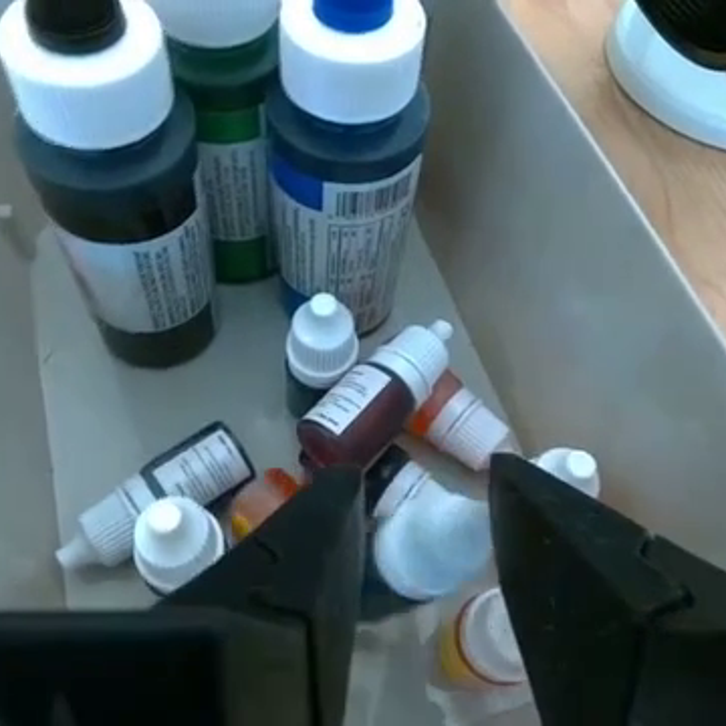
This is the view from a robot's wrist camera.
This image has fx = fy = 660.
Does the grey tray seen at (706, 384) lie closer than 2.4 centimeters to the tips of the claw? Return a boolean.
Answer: false
